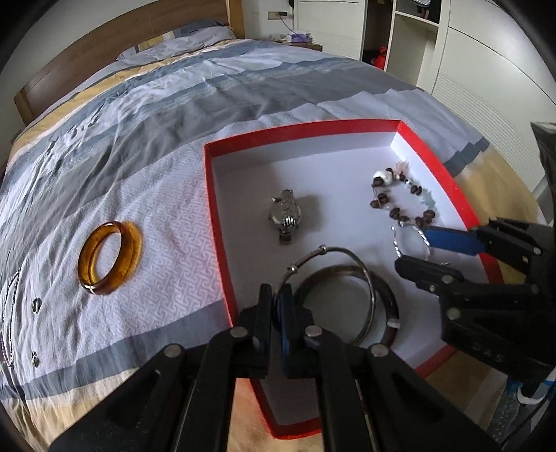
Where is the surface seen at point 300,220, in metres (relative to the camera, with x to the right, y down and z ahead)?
(0.020, -0.011, 0.163)

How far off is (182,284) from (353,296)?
0.120 meters

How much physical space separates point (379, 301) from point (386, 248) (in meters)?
0.044

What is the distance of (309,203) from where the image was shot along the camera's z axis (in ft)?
0.564

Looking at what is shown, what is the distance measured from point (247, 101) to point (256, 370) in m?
0.324

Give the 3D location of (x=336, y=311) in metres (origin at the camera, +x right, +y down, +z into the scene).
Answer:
(0.040, 0.050, 0.129)

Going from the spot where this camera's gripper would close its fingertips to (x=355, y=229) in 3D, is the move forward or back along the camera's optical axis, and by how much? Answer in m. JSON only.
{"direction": "forward", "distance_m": 0.029}

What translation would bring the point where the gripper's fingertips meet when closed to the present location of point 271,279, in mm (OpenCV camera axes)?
(-2, -5, 11)

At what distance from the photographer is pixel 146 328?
12.1 centimetres

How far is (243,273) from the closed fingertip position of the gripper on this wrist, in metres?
0.026

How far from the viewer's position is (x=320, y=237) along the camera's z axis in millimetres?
157

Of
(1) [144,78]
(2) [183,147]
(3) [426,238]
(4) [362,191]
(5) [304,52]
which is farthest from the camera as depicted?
(1) [144,78]

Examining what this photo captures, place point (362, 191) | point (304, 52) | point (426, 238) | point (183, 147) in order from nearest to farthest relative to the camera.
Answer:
1. point (426, 238)
2. point (362, 191)
3. point (183, 147)
4. point (304, 52)

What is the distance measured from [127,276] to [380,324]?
19.5 cm

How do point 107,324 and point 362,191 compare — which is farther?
point 362,191

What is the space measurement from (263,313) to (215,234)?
5.6cm

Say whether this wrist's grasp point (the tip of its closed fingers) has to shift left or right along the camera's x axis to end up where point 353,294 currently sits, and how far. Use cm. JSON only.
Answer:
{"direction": "right", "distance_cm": 5.3}

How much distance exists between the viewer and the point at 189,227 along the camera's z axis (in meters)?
0.164

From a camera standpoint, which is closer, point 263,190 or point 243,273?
point 243,273

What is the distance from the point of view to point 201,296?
0.444ft

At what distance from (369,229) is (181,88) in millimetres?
472

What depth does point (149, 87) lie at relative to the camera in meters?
0.433

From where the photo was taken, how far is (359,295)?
133mm

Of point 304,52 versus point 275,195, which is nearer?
point 275,195

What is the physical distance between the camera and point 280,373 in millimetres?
108

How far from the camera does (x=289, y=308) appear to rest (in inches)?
3.76

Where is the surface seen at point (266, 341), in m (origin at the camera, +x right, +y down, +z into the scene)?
(-0.003, 0.041, 0.075)
